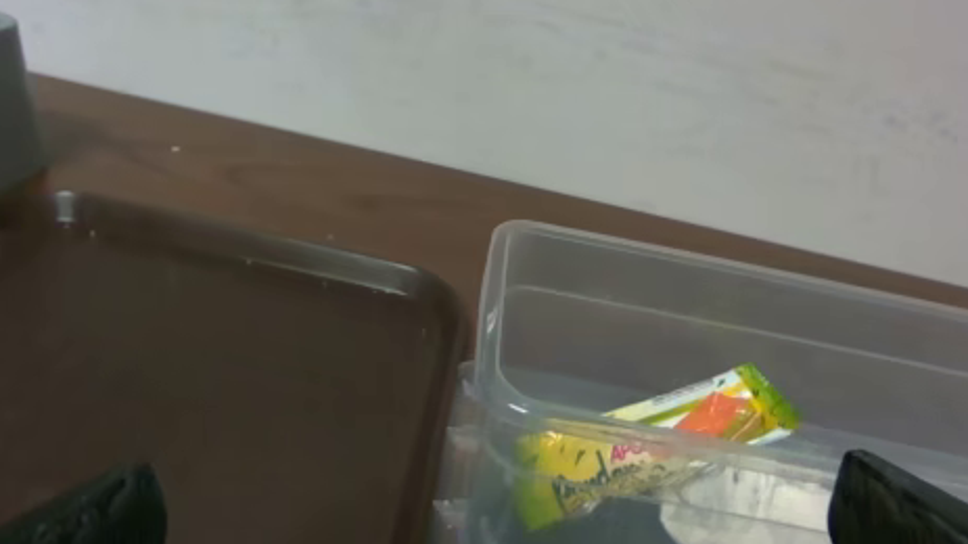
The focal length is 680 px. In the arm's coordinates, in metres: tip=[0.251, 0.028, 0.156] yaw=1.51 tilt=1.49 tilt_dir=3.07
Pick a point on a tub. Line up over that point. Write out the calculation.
Tub: pixel (803, 346)
Going straight down, the gripper lands: below the image
Gap right in the image ≈ 0.180 m
Gap up in the image ≈ 0.217 m
Image right, in the arm's axes = (cos(yaw), sin(yaw)) = (cos(1.51), sin(1.51)) = (0.061, 0.998)
Image up, in the arm's axes = (-sin(yaw), cos(yaw)) = (-0.998, 0.061)
Move = gap right * image right + gap up * image up = 0.180 * (0.061, 0.998) + 0.217 * (-0.998, 0.061) = (-0.206, 0.193) m
Goal = tip + move = (0.251, 0.028) + (-0.206, 0.193) = (0.045, 0.221) m
Distance to move = sqrt((-0.206)^2 + 0.193^2) = 0.282 m
Lined up before the move (within 0.02 m)? 0.282 >= 0.02, so no
